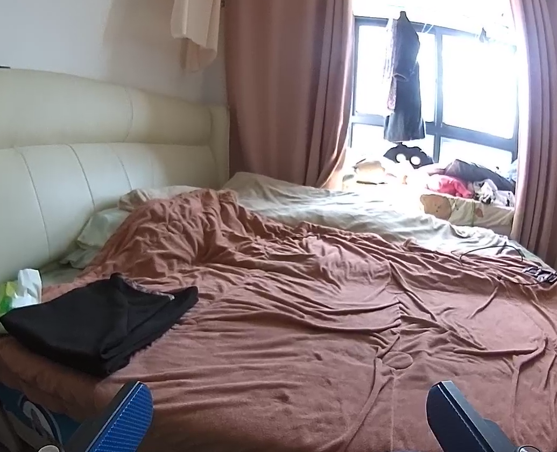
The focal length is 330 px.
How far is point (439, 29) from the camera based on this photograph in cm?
234.5

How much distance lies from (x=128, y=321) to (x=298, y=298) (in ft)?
1.277

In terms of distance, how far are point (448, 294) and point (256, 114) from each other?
1.605 m

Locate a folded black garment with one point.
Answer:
(107,319)

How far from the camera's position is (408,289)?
0.818 metres

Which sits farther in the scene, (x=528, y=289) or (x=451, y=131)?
(x=451, y=131)

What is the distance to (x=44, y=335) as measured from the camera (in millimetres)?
419

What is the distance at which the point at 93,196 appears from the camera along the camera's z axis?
98.2cm

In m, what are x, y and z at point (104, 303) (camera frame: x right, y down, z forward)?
(-0.349, 0.142, 0.580)

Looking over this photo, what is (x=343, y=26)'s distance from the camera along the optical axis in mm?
1712

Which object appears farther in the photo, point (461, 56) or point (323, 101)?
point (461, 56)

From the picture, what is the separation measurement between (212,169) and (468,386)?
5.678 ft

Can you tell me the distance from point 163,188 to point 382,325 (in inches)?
37.77

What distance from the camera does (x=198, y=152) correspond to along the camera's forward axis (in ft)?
5.882

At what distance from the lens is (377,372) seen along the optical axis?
1.503ft

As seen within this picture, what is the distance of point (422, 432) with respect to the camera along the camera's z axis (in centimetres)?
32.6

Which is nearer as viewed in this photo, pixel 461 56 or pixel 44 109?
pixel 44 109

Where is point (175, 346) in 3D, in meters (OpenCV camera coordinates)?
(-0.175, 0.196, 0.506)
